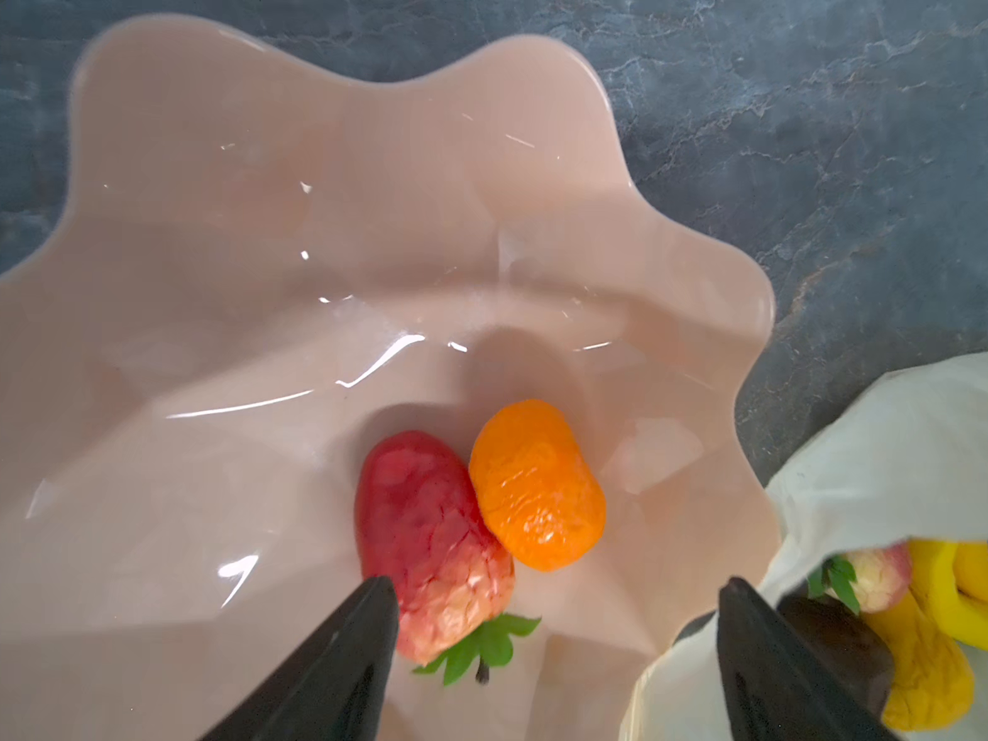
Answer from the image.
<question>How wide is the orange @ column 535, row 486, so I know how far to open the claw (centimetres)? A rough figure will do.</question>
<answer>4 centimetres</answer>
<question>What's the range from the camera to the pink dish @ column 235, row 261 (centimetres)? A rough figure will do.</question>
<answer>13 centimetres</answer>
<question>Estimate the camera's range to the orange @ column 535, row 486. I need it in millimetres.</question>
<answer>142 millimetres</answer>
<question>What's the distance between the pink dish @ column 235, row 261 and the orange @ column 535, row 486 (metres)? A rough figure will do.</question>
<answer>0.11 metres</answer>
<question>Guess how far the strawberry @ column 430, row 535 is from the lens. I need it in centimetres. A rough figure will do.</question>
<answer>15 centimetres</answer>
